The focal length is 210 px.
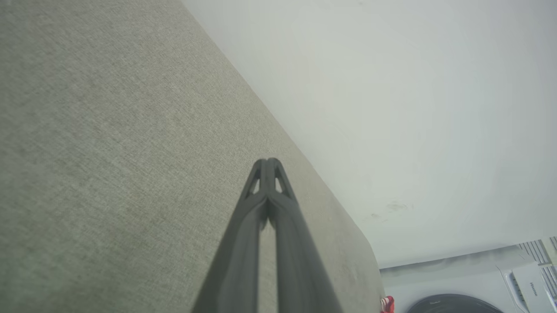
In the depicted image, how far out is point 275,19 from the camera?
504 mm

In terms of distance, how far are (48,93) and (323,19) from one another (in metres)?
0.517

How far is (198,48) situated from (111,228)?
272 millimetres

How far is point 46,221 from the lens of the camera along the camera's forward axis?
10.8cm

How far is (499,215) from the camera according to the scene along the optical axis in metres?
0.820

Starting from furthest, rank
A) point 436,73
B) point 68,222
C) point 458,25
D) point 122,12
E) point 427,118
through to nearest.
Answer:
point 427,118, point 436,73, point 458,25, point 122,12, point 68,222

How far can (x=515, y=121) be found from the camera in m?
0.592

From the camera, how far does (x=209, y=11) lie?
0.508m

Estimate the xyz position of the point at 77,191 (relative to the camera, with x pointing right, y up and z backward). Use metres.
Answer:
(-0.120, -0.026, -0.125)

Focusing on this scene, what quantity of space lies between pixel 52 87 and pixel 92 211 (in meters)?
0.087

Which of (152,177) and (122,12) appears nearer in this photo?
(152,177)

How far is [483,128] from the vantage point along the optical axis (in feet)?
2.019

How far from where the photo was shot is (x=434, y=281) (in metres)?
0.998

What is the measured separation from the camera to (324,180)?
80.0 cm

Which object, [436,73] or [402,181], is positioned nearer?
[436,73]

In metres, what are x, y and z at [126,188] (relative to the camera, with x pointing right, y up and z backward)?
(-0.106, -0.028, -0.148)

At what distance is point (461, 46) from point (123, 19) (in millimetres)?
676

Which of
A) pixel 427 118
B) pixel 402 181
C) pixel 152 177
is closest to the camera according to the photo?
pixel 152 177

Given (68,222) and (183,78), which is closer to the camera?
(68,222)

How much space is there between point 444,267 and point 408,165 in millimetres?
698

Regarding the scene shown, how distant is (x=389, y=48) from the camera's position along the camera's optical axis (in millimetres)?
517

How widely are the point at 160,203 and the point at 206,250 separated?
2.23 inches

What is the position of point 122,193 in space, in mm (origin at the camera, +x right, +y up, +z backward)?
(-106, -31, -145)
